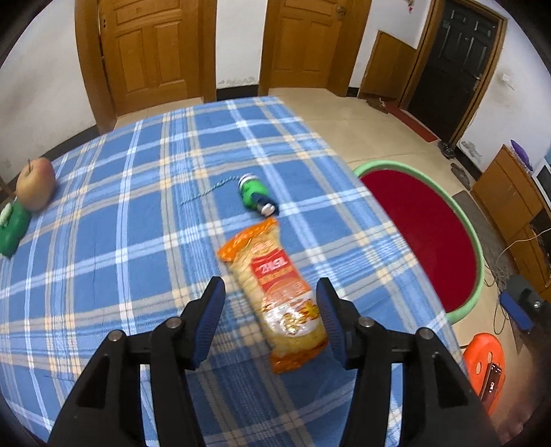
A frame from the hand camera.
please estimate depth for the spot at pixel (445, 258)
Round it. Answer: 0.27m
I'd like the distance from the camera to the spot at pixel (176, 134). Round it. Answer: 0.24m
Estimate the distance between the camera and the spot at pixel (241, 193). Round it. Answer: 0.18m
